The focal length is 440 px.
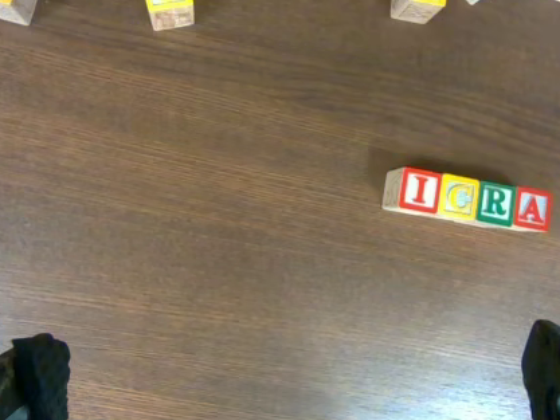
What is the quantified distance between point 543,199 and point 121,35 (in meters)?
0.333

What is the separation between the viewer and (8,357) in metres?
0.079

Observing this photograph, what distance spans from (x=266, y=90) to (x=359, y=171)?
9.3 cm

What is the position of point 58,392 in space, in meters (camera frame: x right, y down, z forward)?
(-0.046, 0.038, 0.092)

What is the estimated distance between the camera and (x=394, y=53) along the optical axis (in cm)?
34.2

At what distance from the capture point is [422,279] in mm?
340

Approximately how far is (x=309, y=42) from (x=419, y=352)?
25.3 centimetres

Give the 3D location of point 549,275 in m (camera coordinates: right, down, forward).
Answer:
(0.223, 0.054, 0.358)

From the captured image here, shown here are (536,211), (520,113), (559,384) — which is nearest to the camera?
(559,384)

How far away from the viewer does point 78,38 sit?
30.3 cm

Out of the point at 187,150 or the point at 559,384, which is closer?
the point at 559,384

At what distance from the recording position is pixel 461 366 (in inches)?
13.48

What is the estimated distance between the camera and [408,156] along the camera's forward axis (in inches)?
13.43

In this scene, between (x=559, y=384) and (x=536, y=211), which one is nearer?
(x=559, y=384)

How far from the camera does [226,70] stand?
31.9cm

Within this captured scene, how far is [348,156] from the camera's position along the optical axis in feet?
1.092

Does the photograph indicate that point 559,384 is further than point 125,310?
No

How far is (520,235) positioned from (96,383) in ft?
1.119

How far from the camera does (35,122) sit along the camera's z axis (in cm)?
29.7

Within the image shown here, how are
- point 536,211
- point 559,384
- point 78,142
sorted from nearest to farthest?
point 559,384
point 78,142
point 536,211

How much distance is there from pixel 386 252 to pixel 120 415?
0.222 metres

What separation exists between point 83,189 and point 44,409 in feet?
0.783

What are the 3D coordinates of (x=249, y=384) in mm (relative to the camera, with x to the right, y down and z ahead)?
(-22, 125, 315)
